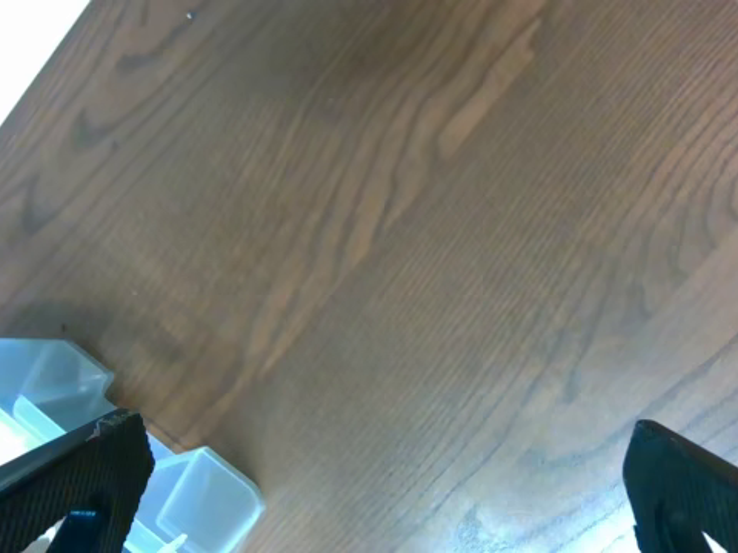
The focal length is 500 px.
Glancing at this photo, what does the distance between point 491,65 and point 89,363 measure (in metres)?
0.41

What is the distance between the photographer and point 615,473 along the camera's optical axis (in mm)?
333

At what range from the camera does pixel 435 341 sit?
36.6cm

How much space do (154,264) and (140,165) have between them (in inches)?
3.48

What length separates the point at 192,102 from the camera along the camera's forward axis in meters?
0.42

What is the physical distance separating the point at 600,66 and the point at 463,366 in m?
0.23

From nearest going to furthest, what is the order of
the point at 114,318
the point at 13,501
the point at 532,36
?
the point at 13,501, the point at 532,36, the point at 114,318

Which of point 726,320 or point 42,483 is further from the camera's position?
point 726,320

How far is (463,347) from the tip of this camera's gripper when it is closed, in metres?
0.28

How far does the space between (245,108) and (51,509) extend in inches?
15.10

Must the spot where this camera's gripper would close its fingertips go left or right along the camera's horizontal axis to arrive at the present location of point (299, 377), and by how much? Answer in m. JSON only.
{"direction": "left", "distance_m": 0.056}

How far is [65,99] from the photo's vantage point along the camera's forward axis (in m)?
0.46

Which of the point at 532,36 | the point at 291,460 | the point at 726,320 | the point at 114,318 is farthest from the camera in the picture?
the point at 114,318

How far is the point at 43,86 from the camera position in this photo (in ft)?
1.52

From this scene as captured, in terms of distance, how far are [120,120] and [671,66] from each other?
17.29 inches

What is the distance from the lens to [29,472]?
0.07m

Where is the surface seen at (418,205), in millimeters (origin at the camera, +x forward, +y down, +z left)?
(373, -53, -38)

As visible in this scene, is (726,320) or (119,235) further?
(119,235)

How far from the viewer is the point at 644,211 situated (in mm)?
335

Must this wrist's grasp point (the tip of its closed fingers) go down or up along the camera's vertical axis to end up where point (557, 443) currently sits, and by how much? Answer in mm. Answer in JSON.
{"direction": "down", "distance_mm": 82}

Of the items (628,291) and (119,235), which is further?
(119,235)

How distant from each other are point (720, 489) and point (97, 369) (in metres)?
0.46

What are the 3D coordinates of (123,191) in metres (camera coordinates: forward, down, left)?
(0.438, -0.074, 0.214)

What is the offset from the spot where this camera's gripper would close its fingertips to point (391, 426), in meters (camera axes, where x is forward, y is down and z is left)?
(0.277, 0.077, -0.015)

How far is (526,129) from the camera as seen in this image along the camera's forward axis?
35.5 cm

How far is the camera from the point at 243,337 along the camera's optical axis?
15.92 inches

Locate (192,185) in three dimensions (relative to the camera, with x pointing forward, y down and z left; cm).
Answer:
(42.1, -7.7, 14.8)
